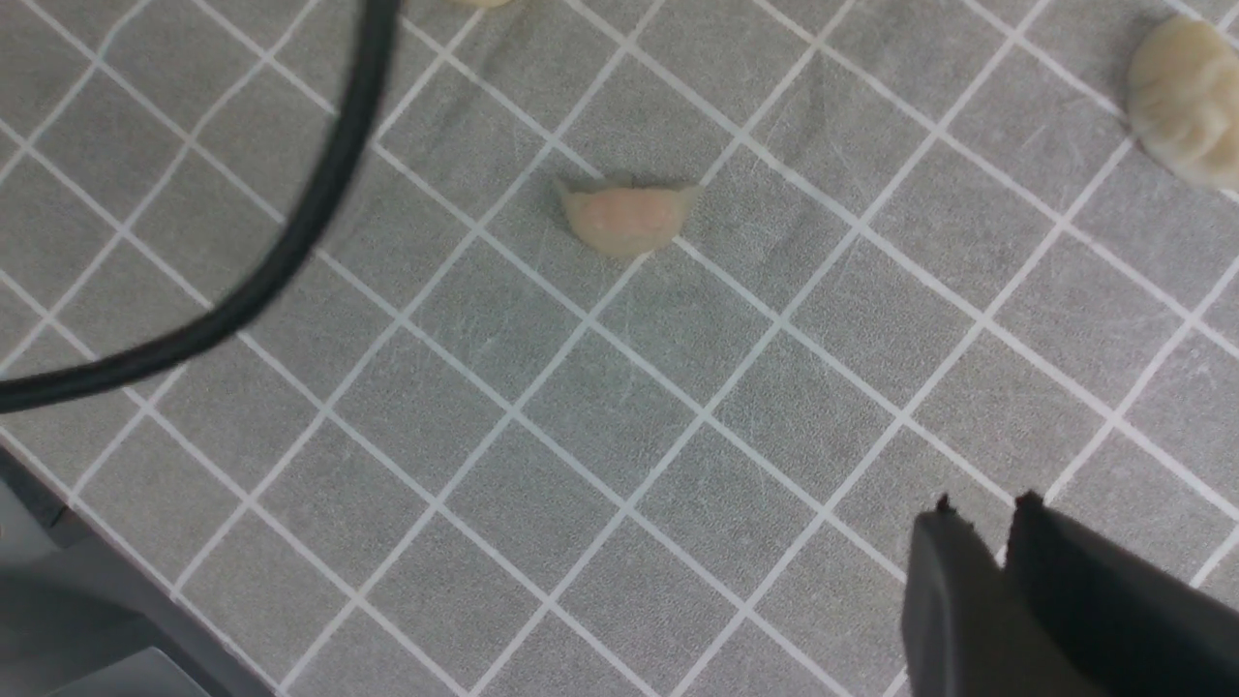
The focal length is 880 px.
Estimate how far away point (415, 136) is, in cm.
29.6
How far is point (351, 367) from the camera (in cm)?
29.0
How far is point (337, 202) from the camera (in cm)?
29.5
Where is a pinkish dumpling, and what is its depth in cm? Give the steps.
Location: (625, 219)
Edges: (567, 217), (683, 223)
Size in pixels = sqrt((683 - 567)**2 + (223 - 217)**2) = 116 px
True size ~ 3.7 cm
Distance = focal length * true size / size in pixels = 880 * 3.7 / 116 = 28.1 cm
